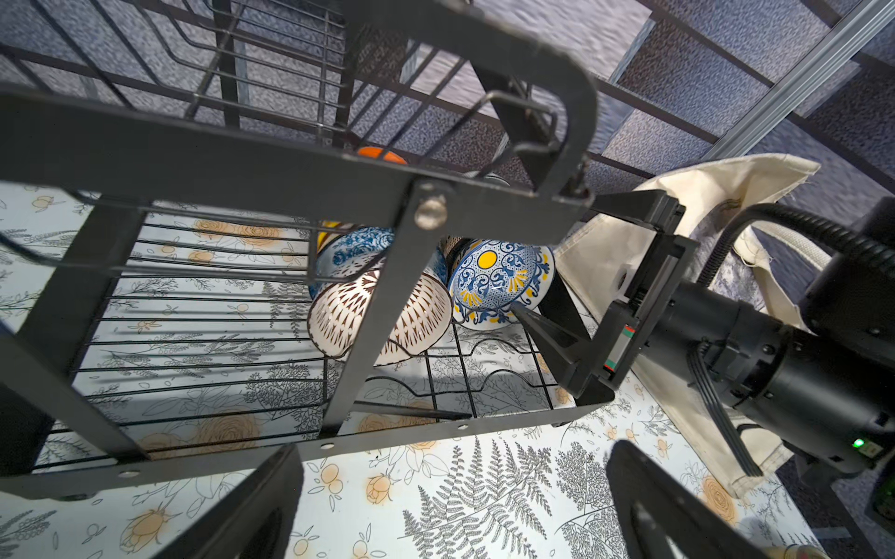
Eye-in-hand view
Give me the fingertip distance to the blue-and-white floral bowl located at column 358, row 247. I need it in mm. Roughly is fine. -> 165 mm
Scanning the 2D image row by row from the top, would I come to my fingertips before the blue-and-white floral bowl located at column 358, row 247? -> no
